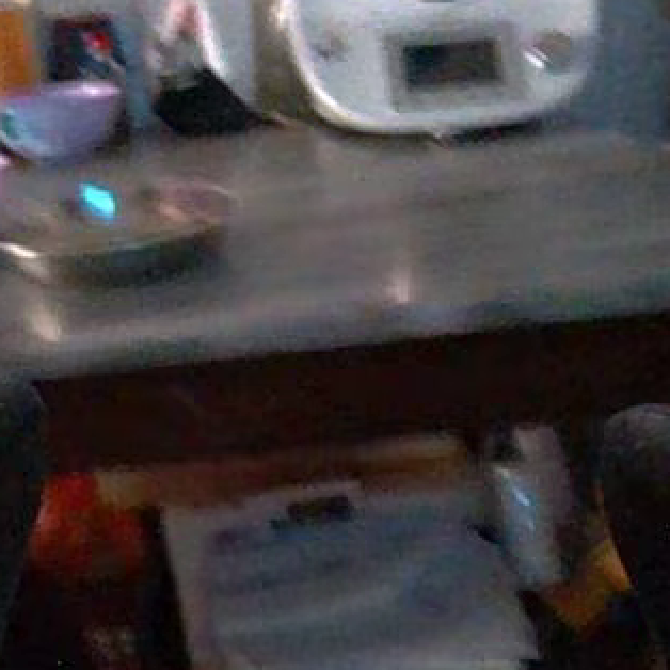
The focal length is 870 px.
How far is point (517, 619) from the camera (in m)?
0.86
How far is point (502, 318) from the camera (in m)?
0.42
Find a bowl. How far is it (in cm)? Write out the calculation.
Pixel: (60, 122)
Edges: (0, 139), (121, 105)
Span in pixels = √((121 - 0)² + (139 - 105)²) = 126 px
Actual span ≈ 12.7 cm
Distance = focal length × actual span / span in pixels = 870 × 12.7 / 126 = 87.7 cm
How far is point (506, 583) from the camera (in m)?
0.91
